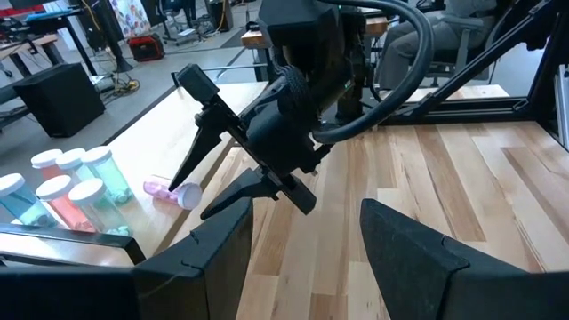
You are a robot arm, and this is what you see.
Of point (179,36) and point (74,167), the lower depth value goes to point (74,167).
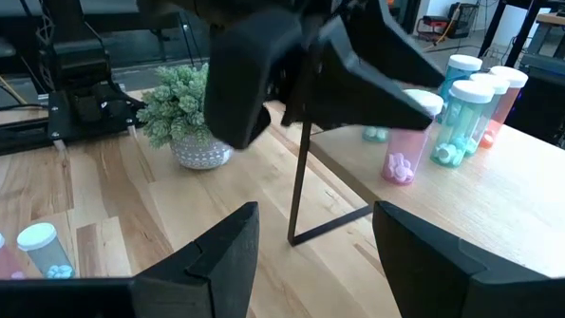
Of point (10,84) and point (82,189), the lower depth value goes to point (82,189).
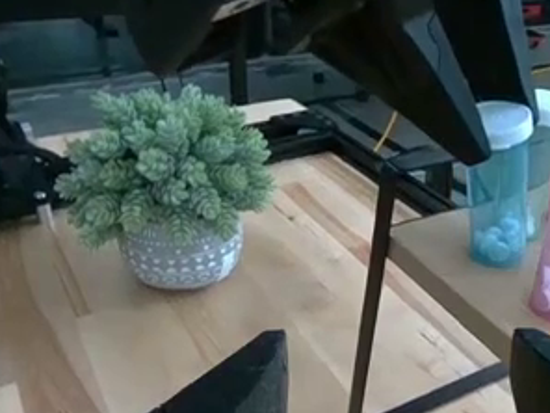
Of point (363,287) and point (164,196), the lower depth value goes to point (164,196).
